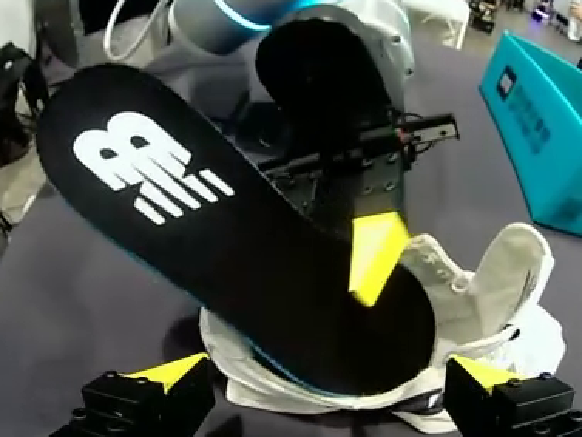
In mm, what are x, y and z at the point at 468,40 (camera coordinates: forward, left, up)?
(2834, -1886, 2036)

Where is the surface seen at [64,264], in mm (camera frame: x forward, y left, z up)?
(277, 239, -42)

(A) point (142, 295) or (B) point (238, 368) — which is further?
(A) point (142, 295)

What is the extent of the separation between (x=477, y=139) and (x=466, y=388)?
17.91 inches

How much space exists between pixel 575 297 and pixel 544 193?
0.137m

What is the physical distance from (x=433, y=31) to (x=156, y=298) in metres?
3.244

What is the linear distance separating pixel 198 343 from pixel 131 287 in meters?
0.084

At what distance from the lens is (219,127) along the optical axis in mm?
406

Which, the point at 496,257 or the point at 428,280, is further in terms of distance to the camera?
the point at 428,280

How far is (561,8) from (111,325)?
25.598 ft

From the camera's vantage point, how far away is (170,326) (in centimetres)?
24.8

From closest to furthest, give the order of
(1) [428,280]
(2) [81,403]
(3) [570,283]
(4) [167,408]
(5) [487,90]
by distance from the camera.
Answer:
1. (4) [167,408]
2. (1) [428,280]
3. (2) [81,403]
4. (3) [570,283]
5. (5) [487,90]

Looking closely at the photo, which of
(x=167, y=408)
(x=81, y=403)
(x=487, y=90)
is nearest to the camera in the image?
(x=167, y=408)

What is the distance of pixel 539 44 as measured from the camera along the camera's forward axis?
10.681ft

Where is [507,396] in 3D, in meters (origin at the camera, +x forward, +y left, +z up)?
(0.057, -0.052, -0.043)

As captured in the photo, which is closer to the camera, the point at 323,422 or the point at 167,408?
the point at 167,408

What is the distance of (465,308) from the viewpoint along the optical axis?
0.168 meters

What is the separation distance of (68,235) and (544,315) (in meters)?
0.472

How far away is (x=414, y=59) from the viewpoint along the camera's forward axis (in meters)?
0.593

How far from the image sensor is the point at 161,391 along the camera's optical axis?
0.069 m

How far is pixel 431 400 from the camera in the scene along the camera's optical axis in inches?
6.48

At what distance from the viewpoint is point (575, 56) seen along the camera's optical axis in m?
3.433

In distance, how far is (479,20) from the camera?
315.1 cm
